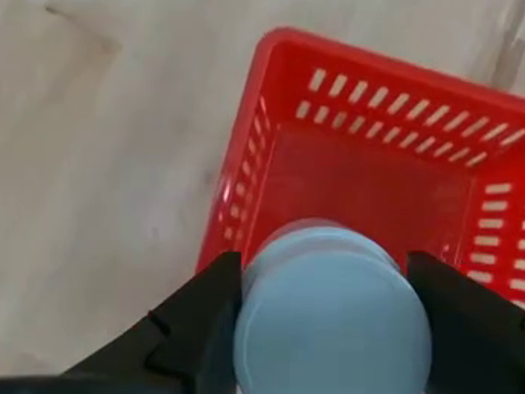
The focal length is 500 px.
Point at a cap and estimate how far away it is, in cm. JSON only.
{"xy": [333, 333], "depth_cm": 8.6}
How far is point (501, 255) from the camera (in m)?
0.19
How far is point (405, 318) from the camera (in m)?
0.09
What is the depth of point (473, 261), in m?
0.20
